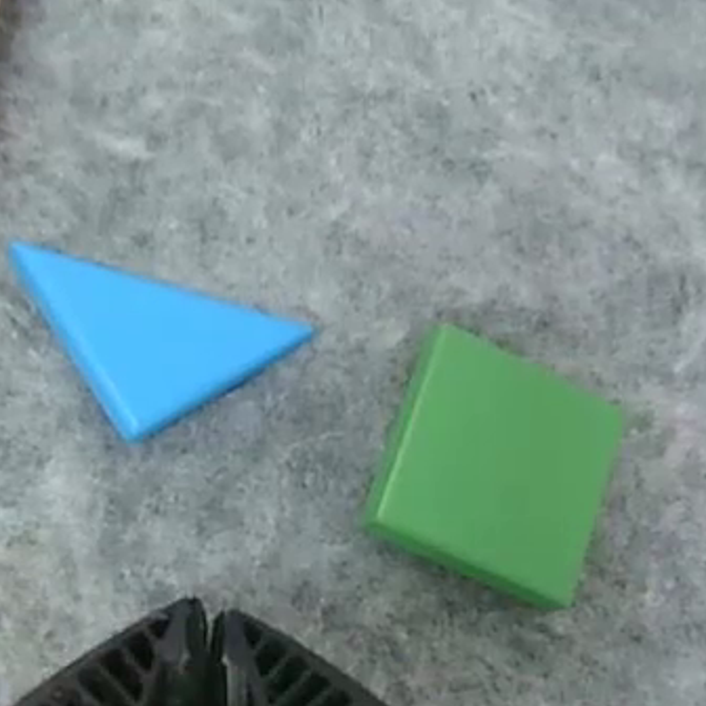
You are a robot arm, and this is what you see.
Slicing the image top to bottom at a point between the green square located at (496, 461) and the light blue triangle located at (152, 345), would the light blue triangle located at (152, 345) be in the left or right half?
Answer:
left
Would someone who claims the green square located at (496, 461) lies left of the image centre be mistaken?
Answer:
yes
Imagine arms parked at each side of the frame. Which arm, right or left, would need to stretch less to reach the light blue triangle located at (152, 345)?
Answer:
left
